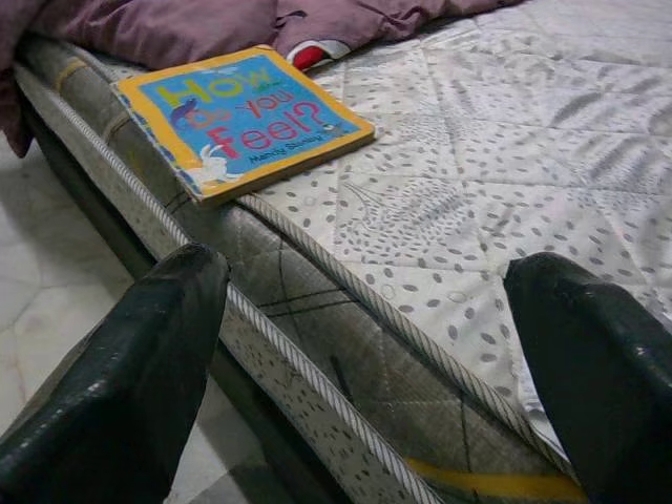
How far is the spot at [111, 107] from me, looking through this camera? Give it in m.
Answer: 0.44
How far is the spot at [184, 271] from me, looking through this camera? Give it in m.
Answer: 0.08
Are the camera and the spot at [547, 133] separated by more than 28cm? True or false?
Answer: true
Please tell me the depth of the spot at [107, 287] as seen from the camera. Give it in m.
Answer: 0.78
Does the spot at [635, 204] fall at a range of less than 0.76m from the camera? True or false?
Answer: true
